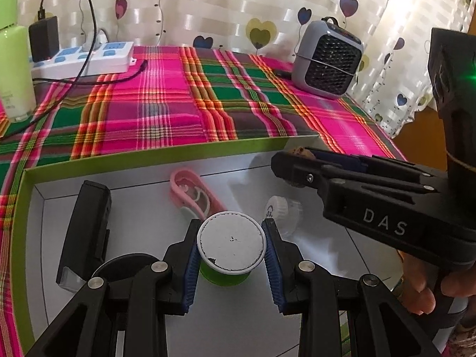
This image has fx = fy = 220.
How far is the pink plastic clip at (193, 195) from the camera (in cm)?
15.1
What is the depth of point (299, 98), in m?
0.323
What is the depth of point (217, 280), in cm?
10.5
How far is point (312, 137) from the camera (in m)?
0.186
